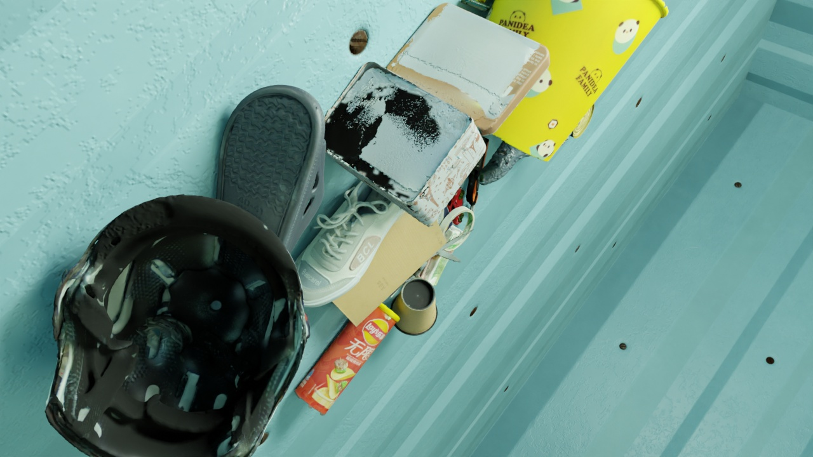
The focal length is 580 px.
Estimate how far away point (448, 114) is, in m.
0.676
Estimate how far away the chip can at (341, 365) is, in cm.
102.9
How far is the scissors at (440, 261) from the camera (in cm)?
101.4
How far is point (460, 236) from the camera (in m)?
1.037
